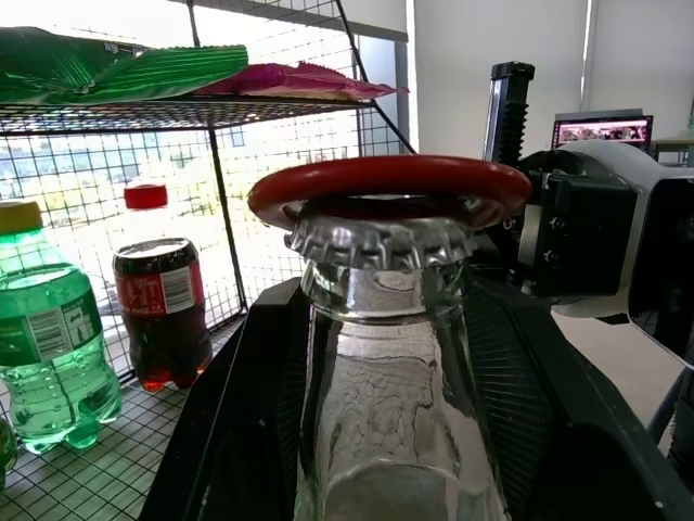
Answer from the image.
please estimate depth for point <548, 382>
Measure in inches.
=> Roughly 2.4 inches.
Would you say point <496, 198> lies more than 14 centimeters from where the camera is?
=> Nope.
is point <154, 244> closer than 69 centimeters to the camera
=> Yep.
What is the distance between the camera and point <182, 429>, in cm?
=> About 6.1 centimeters from the camera.
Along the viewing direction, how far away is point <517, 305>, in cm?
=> It's roughly 7.3 centimeters from the lens.
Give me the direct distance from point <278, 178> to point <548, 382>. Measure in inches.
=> 1.9 inches
